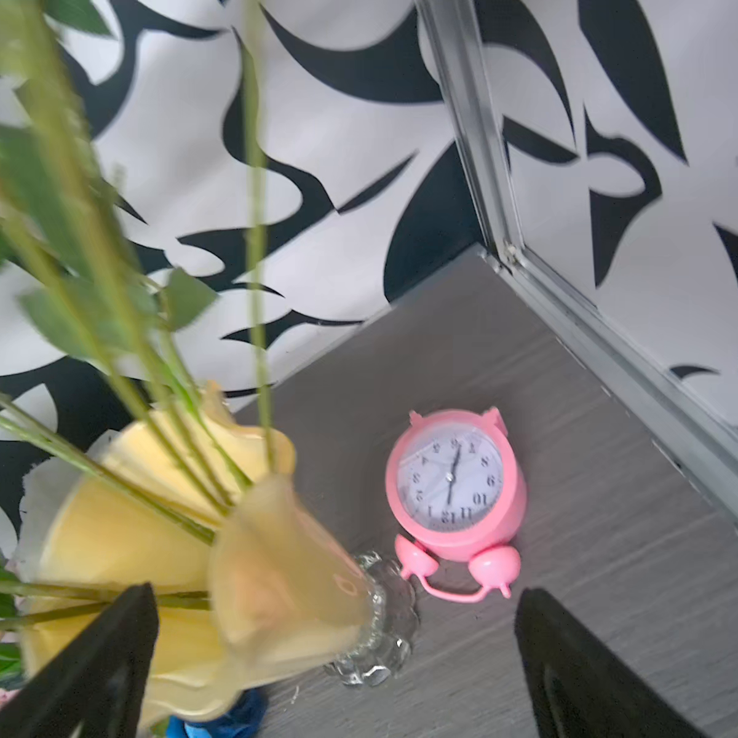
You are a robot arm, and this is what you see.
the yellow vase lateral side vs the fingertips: Left
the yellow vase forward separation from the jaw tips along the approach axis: 0.087 m
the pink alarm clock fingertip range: 0.254 m
